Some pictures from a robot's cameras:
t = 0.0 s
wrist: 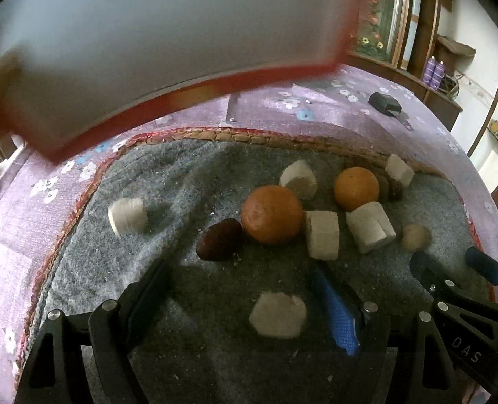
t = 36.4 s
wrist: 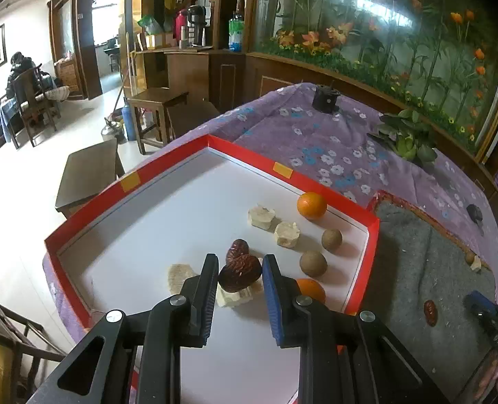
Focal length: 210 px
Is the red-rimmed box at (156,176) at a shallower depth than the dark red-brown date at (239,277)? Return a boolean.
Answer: false
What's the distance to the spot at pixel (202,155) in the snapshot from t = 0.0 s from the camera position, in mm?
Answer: 172 millimetres
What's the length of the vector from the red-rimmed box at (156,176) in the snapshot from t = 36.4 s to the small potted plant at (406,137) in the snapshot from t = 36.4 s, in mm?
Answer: 501 millimetres
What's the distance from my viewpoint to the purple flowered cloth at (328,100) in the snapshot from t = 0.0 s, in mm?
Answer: 245 millimetres
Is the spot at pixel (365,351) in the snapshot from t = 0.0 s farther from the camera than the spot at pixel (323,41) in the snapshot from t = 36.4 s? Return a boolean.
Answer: false
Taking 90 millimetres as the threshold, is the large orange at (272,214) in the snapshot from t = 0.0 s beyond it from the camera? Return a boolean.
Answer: true
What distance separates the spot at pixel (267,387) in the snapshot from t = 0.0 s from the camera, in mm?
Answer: 74 millimetres
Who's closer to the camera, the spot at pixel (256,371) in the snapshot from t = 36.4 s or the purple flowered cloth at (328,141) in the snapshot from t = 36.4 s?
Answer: the spot at pixel (256,371) in the snapshot from t = 36.4 s
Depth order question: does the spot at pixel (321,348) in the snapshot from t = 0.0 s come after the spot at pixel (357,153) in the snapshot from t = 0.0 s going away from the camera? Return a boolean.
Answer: false
